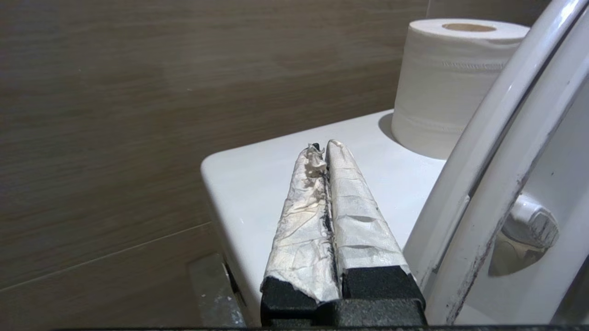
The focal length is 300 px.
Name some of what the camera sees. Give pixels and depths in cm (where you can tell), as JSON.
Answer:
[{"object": "white toilet-paper roll", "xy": [441, 82]}, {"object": "toilet tank", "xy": [257, 184], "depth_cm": 23.8}]

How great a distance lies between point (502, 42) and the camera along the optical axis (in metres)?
0.21

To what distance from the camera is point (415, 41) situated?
0.809 ft

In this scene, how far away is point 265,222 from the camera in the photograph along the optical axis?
207 mm

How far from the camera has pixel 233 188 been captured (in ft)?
0.77

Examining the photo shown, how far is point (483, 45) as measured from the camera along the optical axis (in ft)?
0.70

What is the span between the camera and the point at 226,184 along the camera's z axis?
23.9 cm
